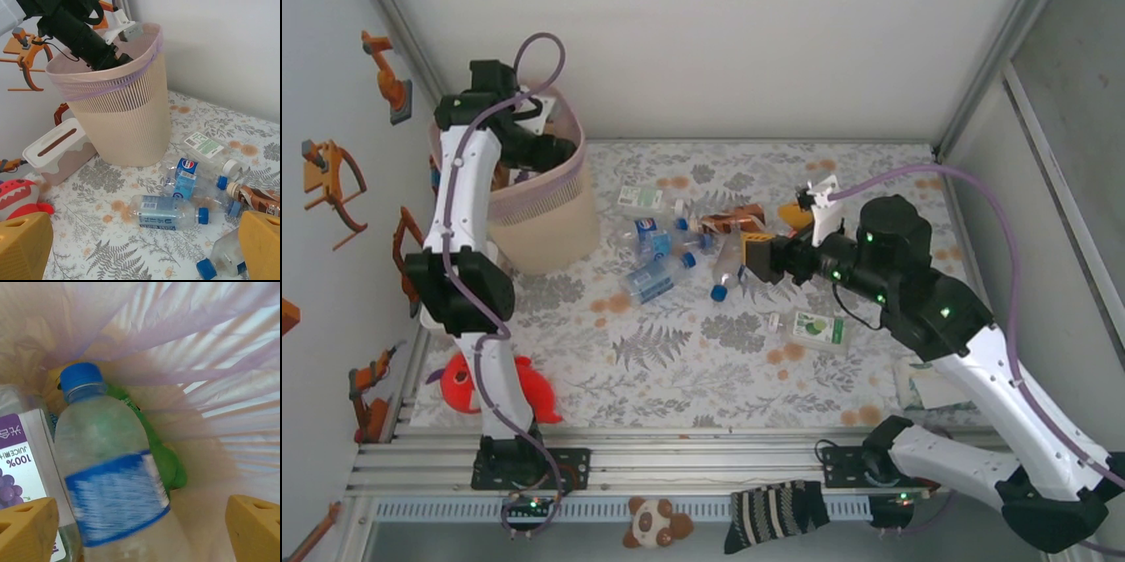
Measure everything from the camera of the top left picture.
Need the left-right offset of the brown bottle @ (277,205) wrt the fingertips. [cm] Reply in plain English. 24.3 centimeters to the right.
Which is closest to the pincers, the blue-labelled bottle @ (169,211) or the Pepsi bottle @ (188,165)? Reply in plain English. Pretty sure it's the blue-labelled bottle.
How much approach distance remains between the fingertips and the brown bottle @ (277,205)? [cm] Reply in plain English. Something like 25.0 centimeters.
